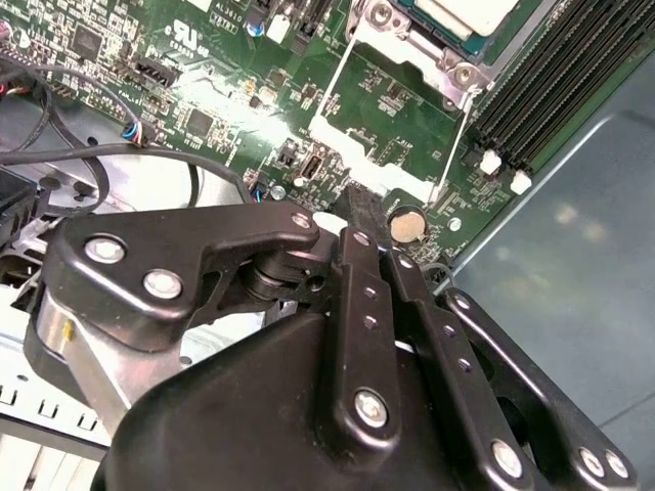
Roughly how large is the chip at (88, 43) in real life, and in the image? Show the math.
True size ≈ 1.3 cm
Opposite edges: (72, 38), (100, 48)
Apparent size = sqrt((100 - 72)^2 + (48 - 38)^2) = 30 px
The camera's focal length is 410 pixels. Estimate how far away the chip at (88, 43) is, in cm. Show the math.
Distance = focal length * true size / apparent size = 410 * 1.3 / 30 = 17.8 cm
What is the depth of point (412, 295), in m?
0.11
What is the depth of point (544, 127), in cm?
19.8
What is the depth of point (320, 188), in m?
0.22
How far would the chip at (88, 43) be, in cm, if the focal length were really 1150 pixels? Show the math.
Distance = focal length * true size / apparent size = 1150 * 1.3 / 30 = 49.8 cm
